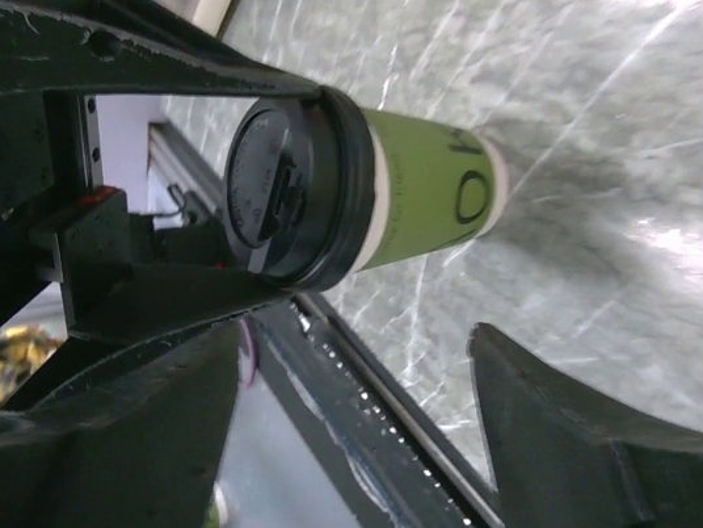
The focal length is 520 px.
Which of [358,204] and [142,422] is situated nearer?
[142,422]

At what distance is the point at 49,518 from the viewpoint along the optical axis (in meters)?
0.066

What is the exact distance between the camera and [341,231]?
0.644 ft

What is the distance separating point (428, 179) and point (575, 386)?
5.63 inches

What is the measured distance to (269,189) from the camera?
22.0cm

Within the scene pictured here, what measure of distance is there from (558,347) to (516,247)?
0.184 feet

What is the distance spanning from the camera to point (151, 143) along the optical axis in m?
0.824

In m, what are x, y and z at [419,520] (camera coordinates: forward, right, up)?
(0.371, 0.049, -0.187)

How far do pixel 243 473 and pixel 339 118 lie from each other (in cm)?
59.1

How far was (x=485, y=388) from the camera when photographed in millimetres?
135

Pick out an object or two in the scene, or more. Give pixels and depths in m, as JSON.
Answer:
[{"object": "takeout coffee", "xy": [425, 206], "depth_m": 0.224}]

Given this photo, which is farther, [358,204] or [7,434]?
[358,204]

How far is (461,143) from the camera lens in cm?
25.0

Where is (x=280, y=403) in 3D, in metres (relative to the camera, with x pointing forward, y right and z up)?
(0.539, -0.074, -0.145)

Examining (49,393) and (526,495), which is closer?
(526,495)

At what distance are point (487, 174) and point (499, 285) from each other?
6.5cm

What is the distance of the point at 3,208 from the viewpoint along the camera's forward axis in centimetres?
15.7

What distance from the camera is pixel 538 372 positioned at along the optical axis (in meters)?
0.101
